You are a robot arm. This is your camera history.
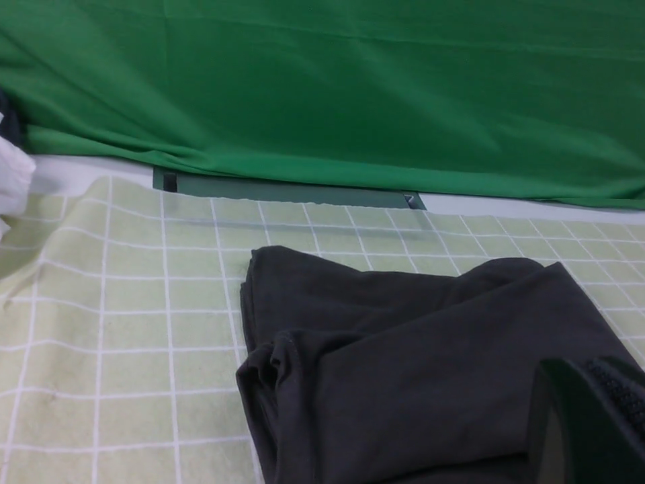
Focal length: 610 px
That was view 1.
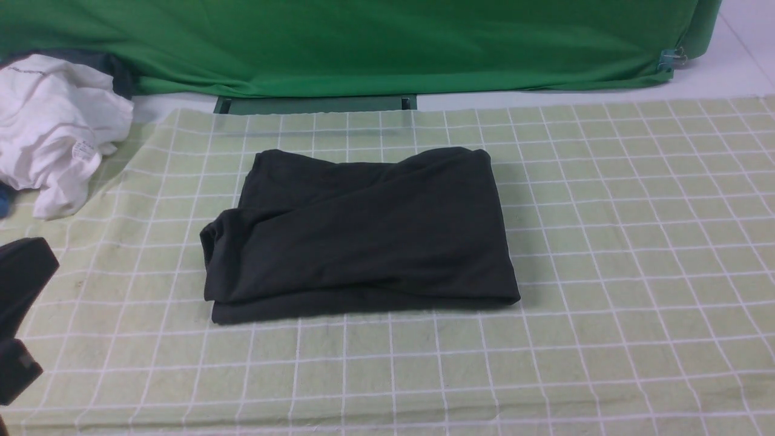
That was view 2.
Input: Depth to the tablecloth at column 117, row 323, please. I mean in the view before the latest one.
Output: about 45.5 cm
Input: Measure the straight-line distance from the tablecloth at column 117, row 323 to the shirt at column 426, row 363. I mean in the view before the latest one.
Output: about 22.9 cm
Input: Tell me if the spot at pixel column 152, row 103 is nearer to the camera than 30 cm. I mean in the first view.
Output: no
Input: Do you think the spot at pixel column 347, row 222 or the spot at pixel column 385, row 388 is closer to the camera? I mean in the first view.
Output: the spot at pixel column 385, row 388
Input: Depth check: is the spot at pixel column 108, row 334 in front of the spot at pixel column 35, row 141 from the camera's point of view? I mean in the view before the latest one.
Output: yes
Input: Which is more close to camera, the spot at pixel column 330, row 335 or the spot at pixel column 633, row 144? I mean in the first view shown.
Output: the spot at pixel column 330, row 335
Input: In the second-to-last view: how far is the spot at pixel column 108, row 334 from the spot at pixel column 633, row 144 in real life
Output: about 67.0 cm
